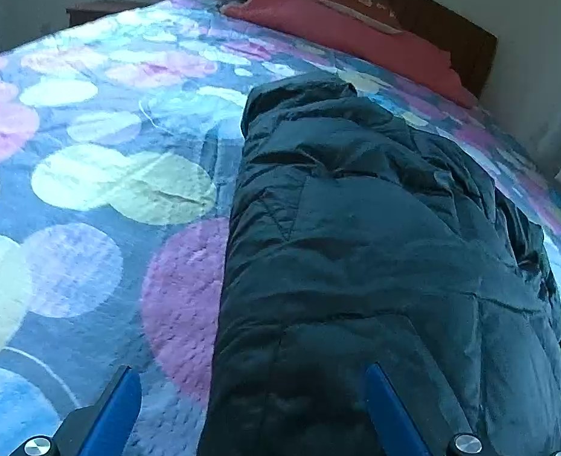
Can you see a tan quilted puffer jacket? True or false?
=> False.
Give the pixel coordinates of the folded dark jacket. It may not be in the frame, in which case answer "null".
=> x=375, y=293
